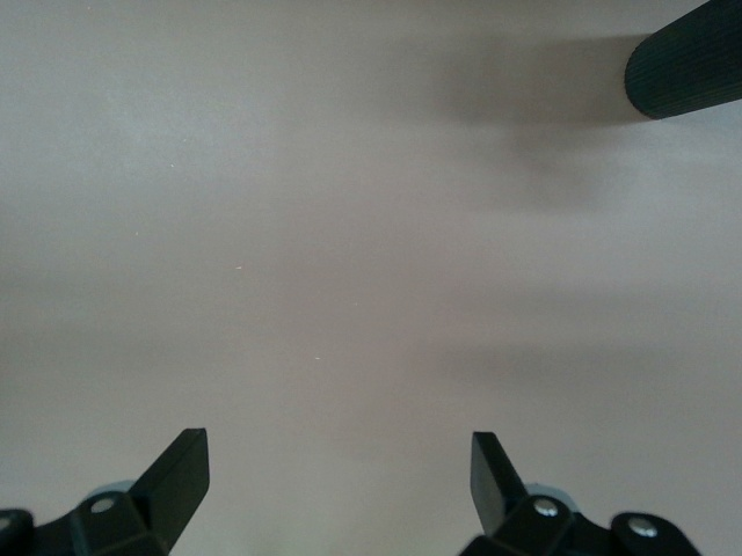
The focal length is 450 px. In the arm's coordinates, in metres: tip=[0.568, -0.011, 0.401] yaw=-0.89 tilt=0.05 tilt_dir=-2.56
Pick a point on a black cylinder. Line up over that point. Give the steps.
Black cylinder: at (684, 70)
Going straight down, the gripper lands at: (363, 275)
Error right in the picture ≈ 0.292 m
Error up in the picture ≈ 0.205 m
Picture right, in the arm's axes = (cos(yaw), sin(yaw)) = (cos(-0.89), sin(-0.89)) = (0.629, -0.777)
Picture up, in the arm's axes = (-sin(yaw), cos(yaw)) = (0.777, 0.629)
Move = error right × picture right + error up × picture up = 0.292 × (0.629, -0.777) + 0.205 × (0.777, 0.629) = (0.343, -0.098) m
Target = tip + move = (0.568, -0.011) + (0.343, -0.098) = (0.911, -0.109) m
Length of the move = √(0.343² + (-0.098)²) = 0.357 m
Lined up already (within 0.02 m)? 0.357 ≥ 0.02, so no
